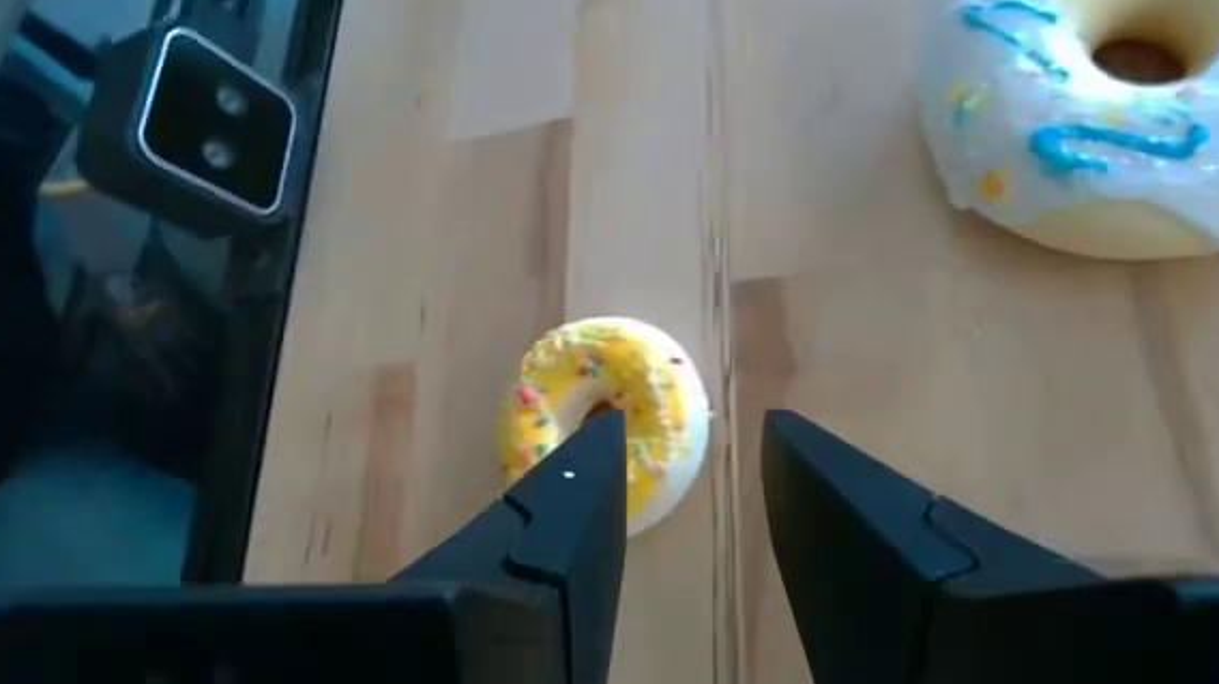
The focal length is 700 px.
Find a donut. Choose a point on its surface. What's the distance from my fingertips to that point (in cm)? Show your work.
Where the fingertips would meet: pixel (704, 437), depth ≈ 10.9 cm
Donut: pixel (606, 365), depth ≈ 15.6 cm
Ahead = object depth − fingertip depth = 15.6 − 10.9 = 4.7 cm
Right of the fingertips ≈ -1.7 cm
Down from the fingertips ≈ -0.8 cm
Straight-line distance = √(ahead² + right² + down²) = √(4.7² + (-1.7)² + (-0.8)²) = 5.1 cm
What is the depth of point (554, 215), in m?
0.199
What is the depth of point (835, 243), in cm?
16.8
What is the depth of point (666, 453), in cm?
14.7
